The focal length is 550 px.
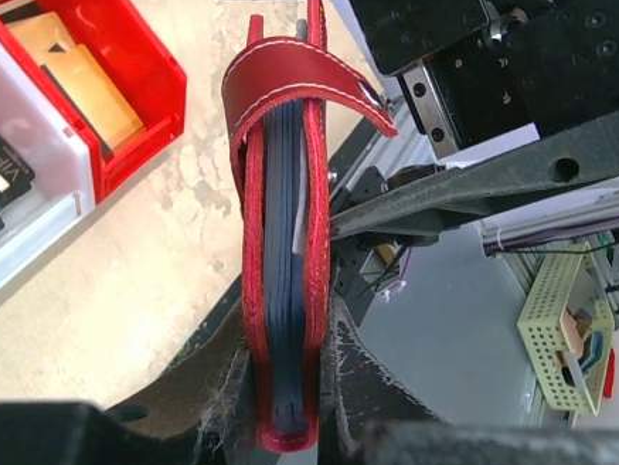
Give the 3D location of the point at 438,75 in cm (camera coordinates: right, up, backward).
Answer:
(5.2, 6.3, -22.0)

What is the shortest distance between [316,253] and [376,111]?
0.039 m

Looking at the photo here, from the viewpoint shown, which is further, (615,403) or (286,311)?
(615,403)

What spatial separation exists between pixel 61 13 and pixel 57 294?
9.50 inches

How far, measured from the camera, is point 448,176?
0.167 m

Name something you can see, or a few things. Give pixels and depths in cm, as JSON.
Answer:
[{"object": "red card holder", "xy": [285, 241], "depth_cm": 11.0}]

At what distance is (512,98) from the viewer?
0.210m

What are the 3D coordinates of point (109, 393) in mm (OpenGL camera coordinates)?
(-160, -129, -448)

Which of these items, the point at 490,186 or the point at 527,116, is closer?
the point at 490,186

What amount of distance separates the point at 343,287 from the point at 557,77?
50.0cm

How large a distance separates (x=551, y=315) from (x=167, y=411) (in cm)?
98.7

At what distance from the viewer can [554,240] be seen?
3.006ft

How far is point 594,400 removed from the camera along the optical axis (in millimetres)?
968

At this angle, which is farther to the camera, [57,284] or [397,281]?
[397,281]

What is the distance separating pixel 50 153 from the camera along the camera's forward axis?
1.317ft

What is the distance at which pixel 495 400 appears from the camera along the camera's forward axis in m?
0.880

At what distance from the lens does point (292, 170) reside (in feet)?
0.369

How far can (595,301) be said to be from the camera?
3.661ft
